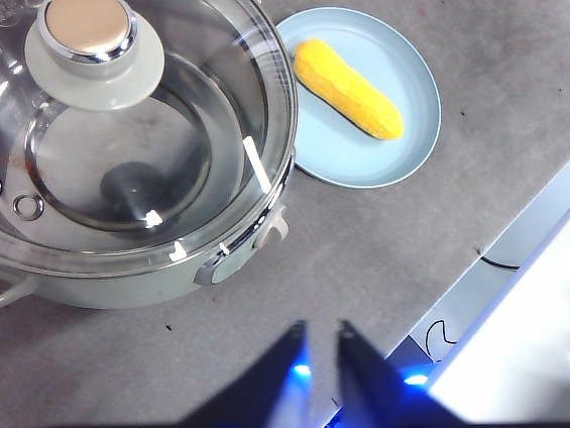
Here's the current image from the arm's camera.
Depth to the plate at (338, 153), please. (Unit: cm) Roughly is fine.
Maybe 46 centimeters.
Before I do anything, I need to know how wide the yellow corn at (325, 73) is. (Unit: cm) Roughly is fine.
Maybe 4 centimeters.
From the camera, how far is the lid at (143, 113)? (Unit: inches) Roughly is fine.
The camera is 14 inches from the lid at (143, 113).
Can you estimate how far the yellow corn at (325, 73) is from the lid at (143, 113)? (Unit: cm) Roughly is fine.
~18 centimeters
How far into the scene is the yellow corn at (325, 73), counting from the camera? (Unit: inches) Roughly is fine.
Roughly 18 inches.
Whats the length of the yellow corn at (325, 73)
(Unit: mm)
That's around 135 millimeters.
